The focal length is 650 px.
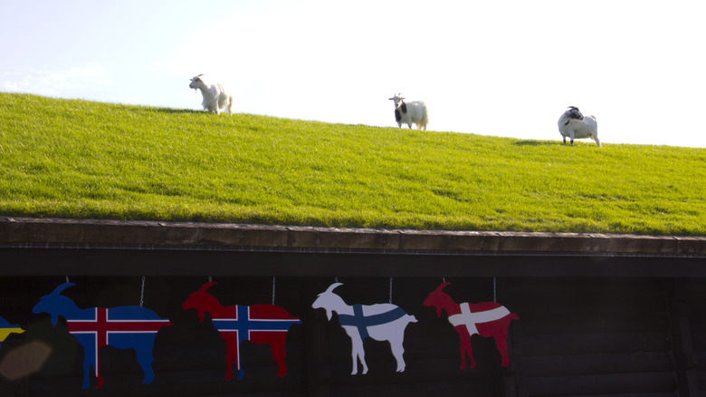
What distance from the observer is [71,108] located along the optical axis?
12875mm

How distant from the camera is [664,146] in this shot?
62.4 ft

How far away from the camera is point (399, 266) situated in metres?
6.14

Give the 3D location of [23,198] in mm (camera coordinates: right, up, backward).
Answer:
(-3241, 4, -6402)

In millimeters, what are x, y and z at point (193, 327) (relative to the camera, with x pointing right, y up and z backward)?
(-1462, -1181, -5965)

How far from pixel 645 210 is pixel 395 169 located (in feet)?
12.9

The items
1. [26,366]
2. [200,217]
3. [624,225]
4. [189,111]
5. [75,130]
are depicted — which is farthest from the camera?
[189,111]

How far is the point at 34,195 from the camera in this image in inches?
261

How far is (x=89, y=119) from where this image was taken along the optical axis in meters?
12.0

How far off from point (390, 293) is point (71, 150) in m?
5.45

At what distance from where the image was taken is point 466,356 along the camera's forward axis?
6.90 m

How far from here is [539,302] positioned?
714 cm

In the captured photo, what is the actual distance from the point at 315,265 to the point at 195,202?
6.88ft

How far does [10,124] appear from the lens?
1028cm

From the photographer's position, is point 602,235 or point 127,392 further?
point 602,235

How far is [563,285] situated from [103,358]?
190 inches

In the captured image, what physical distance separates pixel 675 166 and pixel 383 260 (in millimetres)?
11148

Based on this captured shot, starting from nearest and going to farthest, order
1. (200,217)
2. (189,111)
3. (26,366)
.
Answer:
(26,366) → (200,217) → (189,111)

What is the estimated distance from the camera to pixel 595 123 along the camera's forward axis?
60.0 feet

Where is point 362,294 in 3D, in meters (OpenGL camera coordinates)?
(0.10, -0.97, -6.59)

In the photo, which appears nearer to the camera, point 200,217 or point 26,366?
point 26,366

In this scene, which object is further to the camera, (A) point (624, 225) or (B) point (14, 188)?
(A) point (624, 225)

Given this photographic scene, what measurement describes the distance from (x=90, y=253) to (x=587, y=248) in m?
4.70
